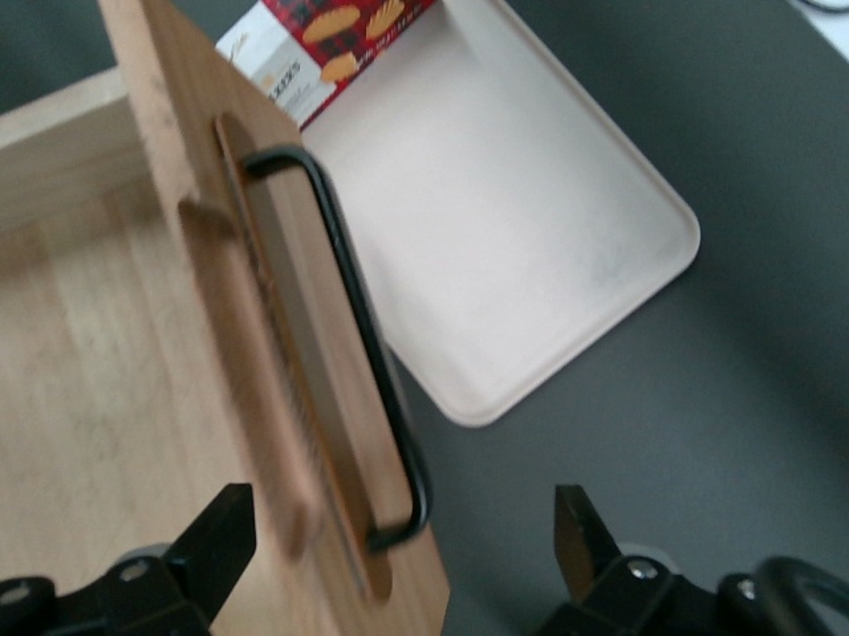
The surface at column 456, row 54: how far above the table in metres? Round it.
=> The surface at column 456, row 54 is 0.00 meters above the table.
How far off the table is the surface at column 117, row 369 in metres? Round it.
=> Measured up from the table, the surface at column 117, row 369 is at 0.20 meters.
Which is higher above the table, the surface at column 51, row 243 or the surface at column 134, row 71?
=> The one that's higher is the surface at column 134, row 71.
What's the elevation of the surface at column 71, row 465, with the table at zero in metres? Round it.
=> Measured up from the table, the surface at column 71, row 465 is at 0.20 meters.
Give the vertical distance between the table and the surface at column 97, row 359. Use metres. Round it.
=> The surface at column 97, row 359 is 0.20 meters above the table.
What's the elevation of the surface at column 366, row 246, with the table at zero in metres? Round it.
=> Measured up from the table, the surface at column 366, row 246 is at 0.00 meters.
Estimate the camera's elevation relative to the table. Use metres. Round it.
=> The lens's height over the table is 0.46 meters.
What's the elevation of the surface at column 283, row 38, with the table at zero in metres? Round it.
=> The surface at column 283, row 38 is 0.10 meters above the table.
